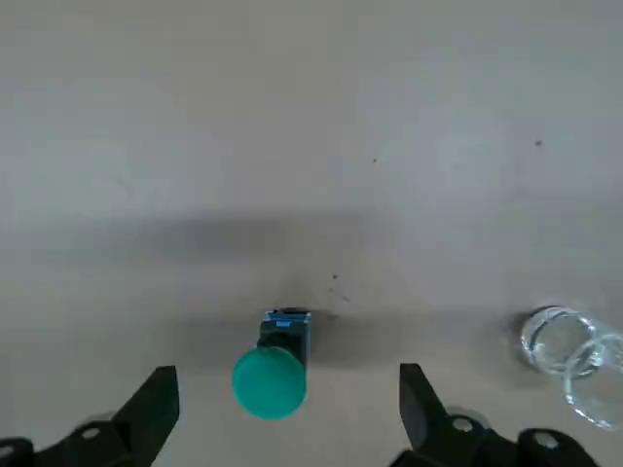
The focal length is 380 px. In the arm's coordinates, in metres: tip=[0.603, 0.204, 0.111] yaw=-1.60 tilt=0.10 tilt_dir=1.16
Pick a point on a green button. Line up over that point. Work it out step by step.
Green button: at (271, 382)
Where the gripper would land: (315, 302)
Offset right in the image ≈ -0.015 m
Offset up in the image ≈ -0.020 m
Image right, in the arm's axes = (cos(yaw), sin(yaw)) = (cos(-1.60), sin(-1.60)) = (-0.029, -1.000)
Image up, in the arm's axes = (-sin(yaw), cos(yaw)) = (1.000, -0.029)
Move = offset right × image right + offset up × image up = -0.015 × (-0.029, -1.000) + (-0.020) × (1.000, -0.029) = (-0.020, 0.016) m
Goal = tip + move = (0.603, 0.204) + (-0.020, 0.016) = (0.583, 0.220) m
Length of the move = √((-0.020)² + 0.016²) = 0.026 m
Lined up before the move (within 0.02 m)? 0.026 ≥ 0.02, so no
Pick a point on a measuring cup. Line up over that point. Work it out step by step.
Measuring cup: at (575, 352)
Where the gripper would land: (315, 302)
Offset right in the image ≈ 0.172 m
Offset up in the image ≈ -0.032 m
Image right, in the arm's axes = (cos(yaw), sin(yaw)) = (cos(-1.60), sin(-1.60)) = (-0.029, -1.000)
Image up, in the arm's axes = (-sin(yaw), cos(yaw)) = (1.000, -0.029)
Move = offset right × image right + offset up × image up = 0.172 × (-0.029, -1.000) + (-0.032) × (1.000, -0.029) = (-0.037, -0.171) m
Goal = tip + move = (0.603, 0.204) + (-0.037, -0.171) = (0.566, 0.033) m
Length of the move = √((-0.037)² + (-0.171)²) = 0.175 m
Lined up before the move (within 0.02 m)? 0.175 ≥ 0.02, so no
